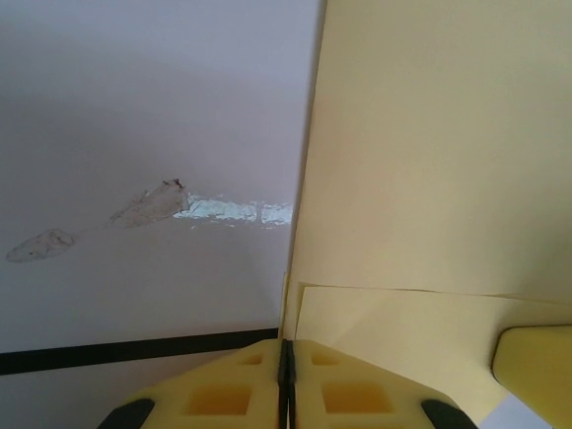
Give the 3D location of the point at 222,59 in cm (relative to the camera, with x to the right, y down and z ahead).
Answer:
(-1.4, -3.4, 8.4)

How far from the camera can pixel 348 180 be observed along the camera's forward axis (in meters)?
0.10

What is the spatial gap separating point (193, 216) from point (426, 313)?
0.252 ft

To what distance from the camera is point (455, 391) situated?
0.13 meters

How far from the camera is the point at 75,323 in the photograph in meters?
0.07

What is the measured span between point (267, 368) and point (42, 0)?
0.257 feet

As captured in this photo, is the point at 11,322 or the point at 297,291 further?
the point at 297,291

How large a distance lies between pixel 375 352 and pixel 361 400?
3.9cm

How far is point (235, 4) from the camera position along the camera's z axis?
85 mm

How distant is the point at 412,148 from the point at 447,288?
0.148 feet

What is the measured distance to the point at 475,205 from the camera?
125mm

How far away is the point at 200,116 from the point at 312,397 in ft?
0.19

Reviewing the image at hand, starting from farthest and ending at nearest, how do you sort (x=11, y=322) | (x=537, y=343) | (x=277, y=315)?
(x=537, y=343), (x=277, y=315), (x=11, y=322)

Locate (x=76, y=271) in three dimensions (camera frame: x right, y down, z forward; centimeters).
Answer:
(-4.0, 1.1, 7.3)

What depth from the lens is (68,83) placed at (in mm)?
70

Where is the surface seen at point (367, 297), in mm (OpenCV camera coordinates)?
(22, 23, 106)

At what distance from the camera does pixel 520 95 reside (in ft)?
0.44

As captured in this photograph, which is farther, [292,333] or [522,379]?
[522,379]

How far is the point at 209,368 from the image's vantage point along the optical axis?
7.5cm

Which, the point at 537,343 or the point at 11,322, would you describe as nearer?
the point at 11,322

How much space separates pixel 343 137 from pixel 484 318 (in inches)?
3.21

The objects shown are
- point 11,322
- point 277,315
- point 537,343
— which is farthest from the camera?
point 537,343

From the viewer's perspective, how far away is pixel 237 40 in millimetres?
86
